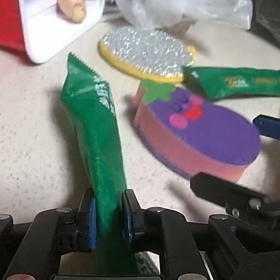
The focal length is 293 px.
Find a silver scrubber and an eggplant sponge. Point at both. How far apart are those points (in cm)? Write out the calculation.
Silver scrubber: pixel (148, 54), depth ≈ 31.2 cm
Eggplant sponge: pixel (198, 137), depth ≈ 20.2 cm
Offset in the image plane ≈ 8.9 cm
Depth offset = 31.2 - 20.2 = 11.0 cm
Total distance = sqrt(offset in the image plane^2 + depth offset^2) = sqrt(8.9^2 + 11.0^2) = 14.1 cm
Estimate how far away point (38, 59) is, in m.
0.28
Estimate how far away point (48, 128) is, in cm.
22.7
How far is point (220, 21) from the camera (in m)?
0.31
